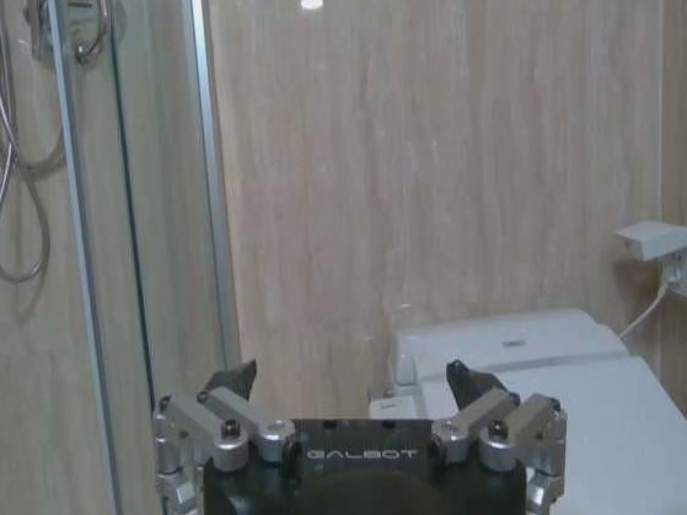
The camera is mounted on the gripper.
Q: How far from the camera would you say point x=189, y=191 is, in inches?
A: The camera is 33.2 inches from point x=189, y=191.
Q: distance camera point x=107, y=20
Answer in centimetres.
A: Point x=107, y=20 sits about 55.8 centimetres away.
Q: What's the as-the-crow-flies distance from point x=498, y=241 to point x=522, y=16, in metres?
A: About 0.406 metres apart.
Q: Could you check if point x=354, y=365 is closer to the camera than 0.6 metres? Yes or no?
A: no
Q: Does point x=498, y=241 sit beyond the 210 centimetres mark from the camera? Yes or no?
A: no
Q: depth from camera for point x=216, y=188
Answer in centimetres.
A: The depth is 92.1 centimetres.
